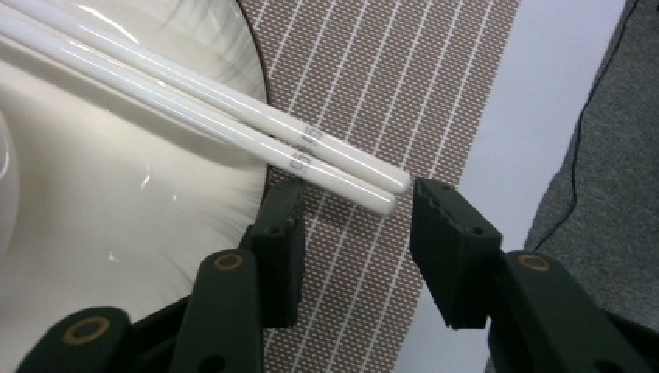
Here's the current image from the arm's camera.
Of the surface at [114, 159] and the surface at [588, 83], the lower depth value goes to the surface at [114, 159].
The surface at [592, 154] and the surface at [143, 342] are 108 centimetres apart.
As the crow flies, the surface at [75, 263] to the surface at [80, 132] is 5 centimetres.
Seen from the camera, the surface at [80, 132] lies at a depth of 12 centimetres.
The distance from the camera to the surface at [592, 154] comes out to 86 centimetres.
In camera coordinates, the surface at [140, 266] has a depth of 12 centimetres.
